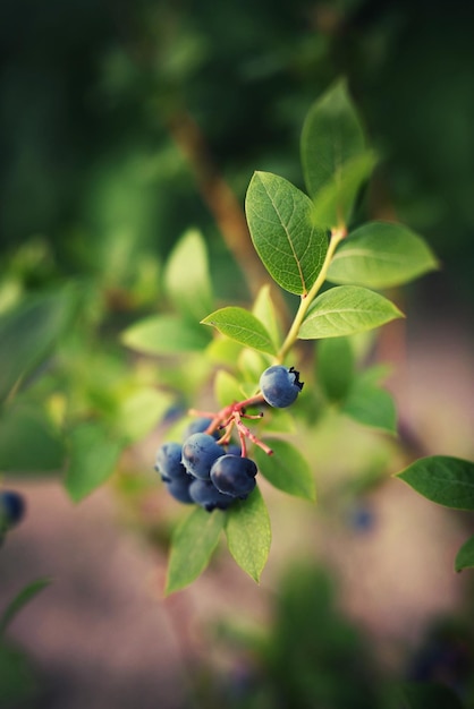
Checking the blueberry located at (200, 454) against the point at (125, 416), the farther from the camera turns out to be the point at (125, 416).
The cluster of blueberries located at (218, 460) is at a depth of 24.2 cm.
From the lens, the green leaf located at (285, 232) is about 24.7 cm away.
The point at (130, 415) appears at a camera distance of 32.5 cm.
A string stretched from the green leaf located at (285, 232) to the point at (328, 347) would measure 7.1 cm.
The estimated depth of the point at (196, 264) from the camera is 32.8 cm.
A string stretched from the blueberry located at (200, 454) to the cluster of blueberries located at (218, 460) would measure 0.7 cm.
